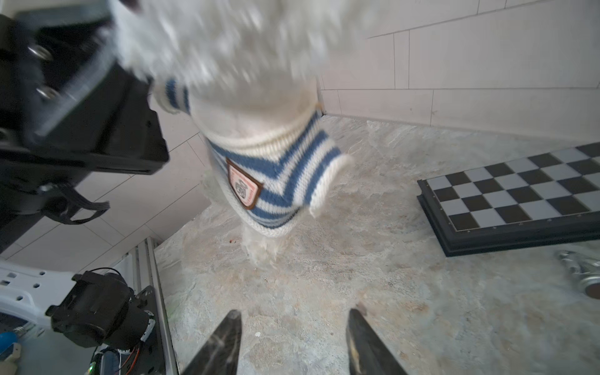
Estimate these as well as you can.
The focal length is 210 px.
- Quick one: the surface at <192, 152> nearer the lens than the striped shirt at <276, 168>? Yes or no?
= no
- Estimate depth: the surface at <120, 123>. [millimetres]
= 119
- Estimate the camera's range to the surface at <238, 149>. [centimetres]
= 12.0
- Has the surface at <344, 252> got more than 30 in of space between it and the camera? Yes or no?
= no
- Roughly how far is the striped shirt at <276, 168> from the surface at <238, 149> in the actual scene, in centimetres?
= 2.4
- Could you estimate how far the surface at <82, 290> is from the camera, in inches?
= 12.7
